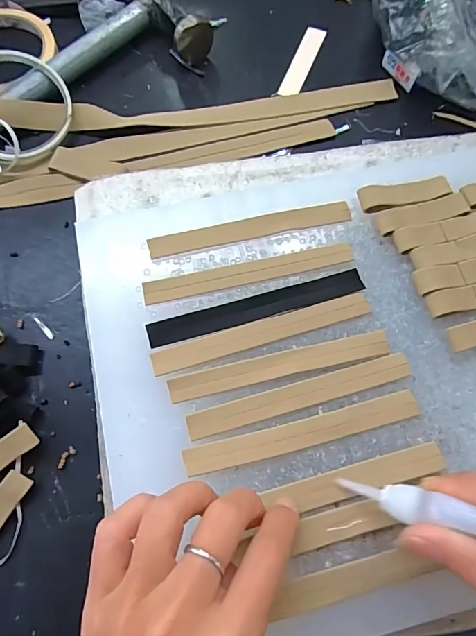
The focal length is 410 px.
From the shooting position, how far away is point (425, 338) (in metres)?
0.243

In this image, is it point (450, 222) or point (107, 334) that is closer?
point (107, 334)

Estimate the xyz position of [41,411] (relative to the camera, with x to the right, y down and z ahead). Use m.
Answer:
(-0.128, 0.061, 0.263)

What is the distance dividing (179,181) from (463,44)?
23.5 centimetres

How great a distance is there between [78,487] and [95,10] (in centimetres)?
39.9

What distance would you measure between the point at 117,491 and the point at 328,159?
0.262 meters

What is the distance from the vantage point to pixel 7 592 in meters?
0.232

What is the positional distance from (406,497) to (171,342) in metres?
0.144

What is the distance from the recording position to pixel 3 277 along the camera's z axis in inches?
11.66

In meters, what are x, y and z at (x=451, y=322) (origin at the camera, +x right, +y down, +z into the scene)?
(0.129, 0.003, 0.245)

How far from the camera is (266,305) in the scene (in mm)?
247

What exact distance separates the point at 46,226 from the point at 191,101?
0.539ft

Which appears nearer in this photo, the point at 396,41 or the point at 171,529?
the point at 171,529

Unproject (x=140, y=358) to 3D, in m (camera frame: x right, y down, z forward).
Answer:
(-0.056, 0.023, 0.231)

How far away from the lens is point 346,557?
0.670 ft

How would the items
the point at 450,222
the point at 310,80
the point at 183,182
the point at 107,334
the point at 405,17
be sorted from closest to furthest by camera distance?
the point at 107,334
the point at 450,222
the point at 183,182
the point at 405,17
the point at 310,80

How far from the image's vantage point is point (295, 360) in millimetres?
236

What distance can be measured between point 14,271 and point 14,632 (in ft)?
0.745

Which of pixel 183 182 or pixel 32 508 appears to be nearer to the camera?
pixel 32 508

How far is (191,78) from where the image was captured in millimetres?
361

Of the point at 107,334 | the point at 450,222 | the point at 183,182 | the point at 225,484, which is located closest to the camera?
the point at 225,484

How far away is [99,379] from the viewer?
228 mm

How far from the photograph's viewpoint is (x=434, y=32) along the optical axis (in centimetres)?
31.7
